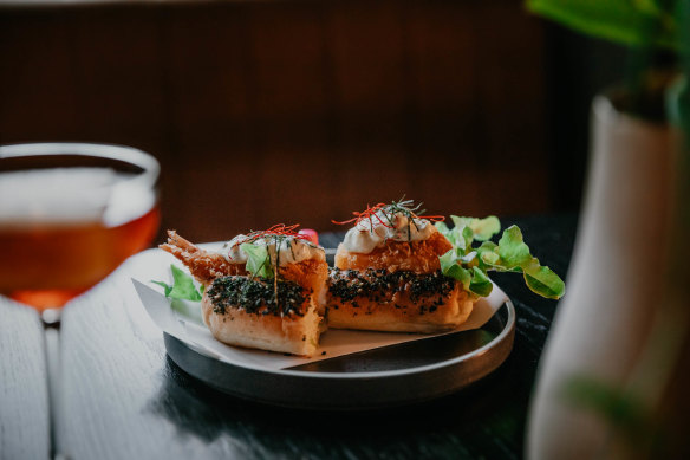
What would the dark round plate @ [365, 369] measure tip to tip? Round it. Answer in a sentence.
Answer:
The object referred to as the dark round plate @ [365, 369] is roughly 17cm long.
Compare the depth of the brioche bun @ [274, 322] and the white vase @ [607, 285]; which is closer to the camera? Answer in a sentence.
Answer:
Between the white vase @ [607, 285] and the brioche bun @ [274, 322], the nearer to the camera turns out to be the white vase.
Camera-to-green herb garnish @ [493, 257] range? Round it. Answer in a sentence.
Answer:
The green herb garnish @ [493, 257] appears at a camera distance of 75cm.
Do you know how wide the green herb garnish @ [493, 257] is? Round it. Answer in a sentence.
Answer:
The width across the green herb garnish @ [493, 257] works out to 5cm.
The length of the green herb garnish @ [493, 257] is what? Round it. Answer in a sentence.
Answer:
The estimate for the length of the green herb garnish @ [493, 257] is 9cm.
